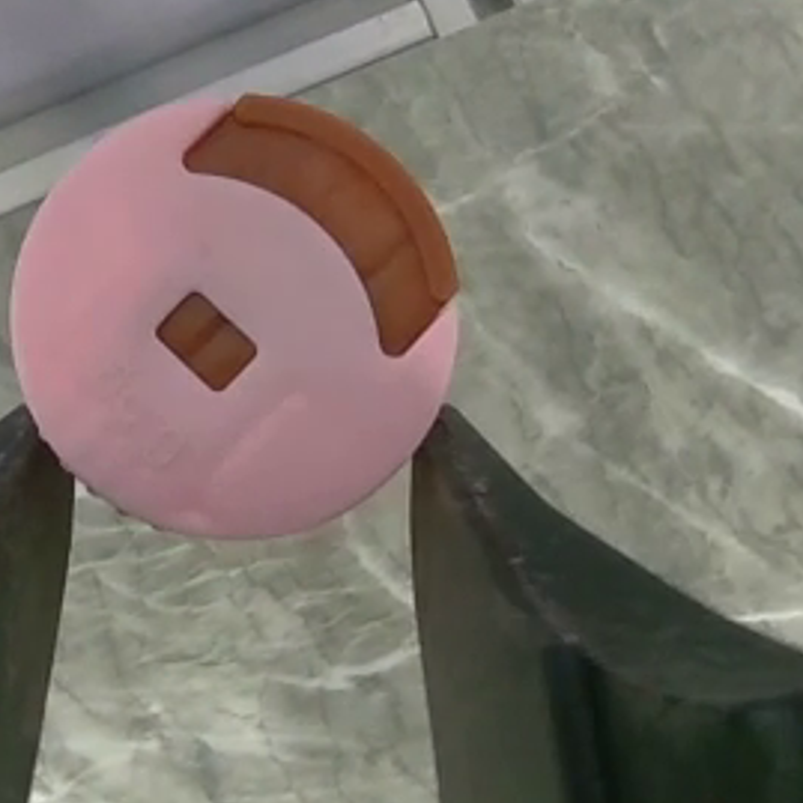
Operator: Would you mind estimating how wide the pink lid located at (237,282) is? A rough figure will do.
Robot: roughly 2 inches
